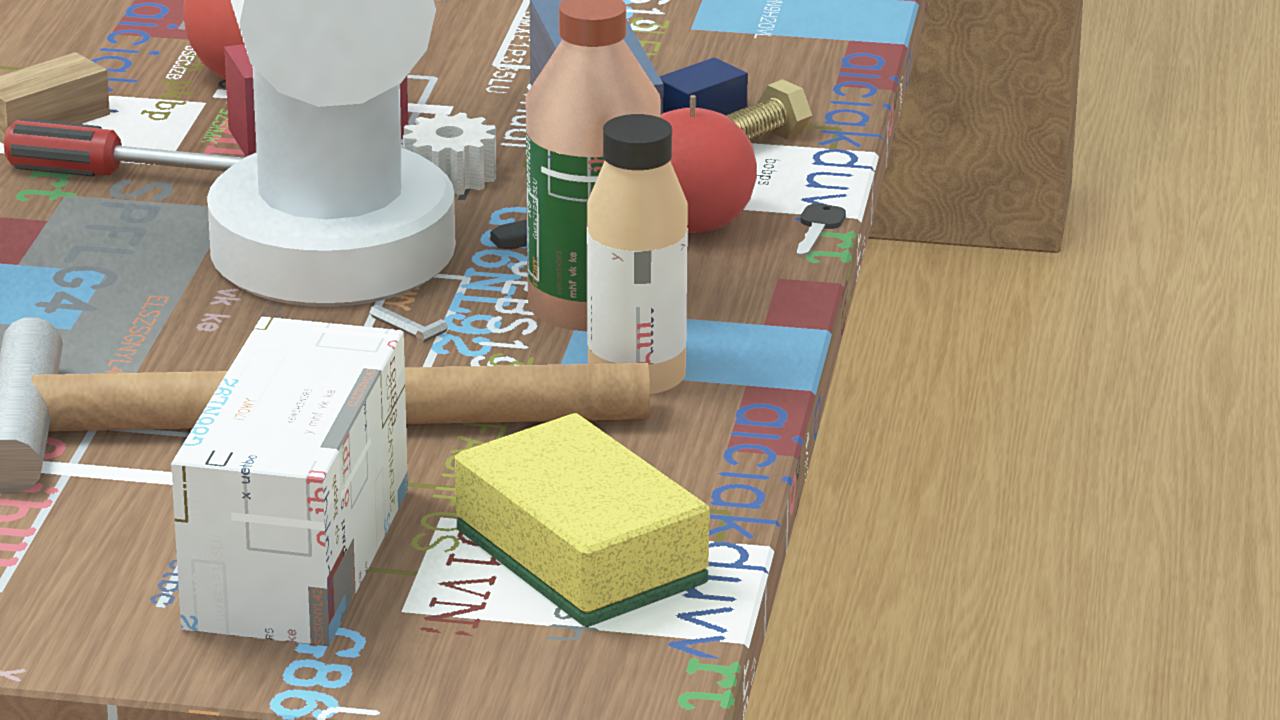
Work out how far the sponge near 582,519 is from the camera's viewpoint.
Options: 1.57m | 2.93m
Answer: 1.57m
Work out how far the box near 291,481 is from the camera's viewpoint.
Options: 0.70m | 1.52m
Answer: 1.52m
Work out how far the hex key near 408,324 is from the camera's viewpoint.
Options: 0.46m | 0.90m | 1.79m | 0.23m
Answer: 1.79m
Work out how far the gear near 456,148 is from the camera's viewpoint.
Options: 0.70m | 1.16m | 0.43m | 1.91m
Answer: 1.91m
Work out how far pixel 229,276 is from the camera's viewpoint.
Options: 1.03m | 1.83m | 0.32m | 0.58m
Answer: 1.83m
Work out how far pixel 723,94 is from the camera's viewpoint.
Options: 1.04m | 1.98m
Answer: 1.98m
